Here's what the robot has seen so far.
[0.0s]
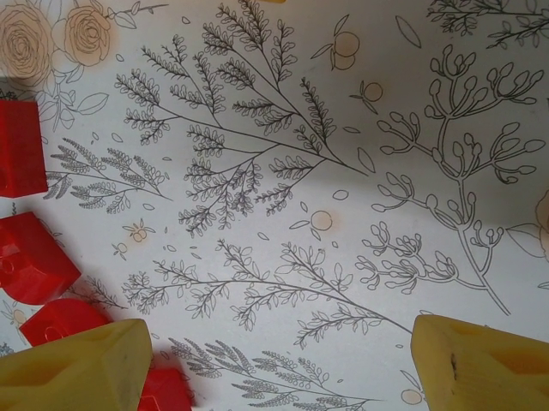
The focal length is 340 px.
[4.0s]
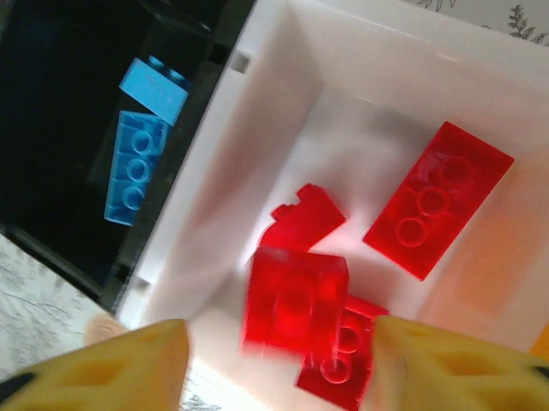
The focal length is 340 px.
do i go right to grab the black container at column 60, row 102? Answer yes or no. no
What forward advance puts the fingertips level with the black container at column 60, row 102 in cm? That'd be 12.8 centimetres.
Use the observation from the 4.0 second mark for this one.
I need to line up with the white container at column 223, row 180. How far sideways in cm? It comes to 2.2 centimetres left.
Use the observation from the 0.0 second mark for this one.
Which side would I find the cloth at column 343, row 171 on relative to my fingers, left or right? The cloth at column 343, row 171? right.
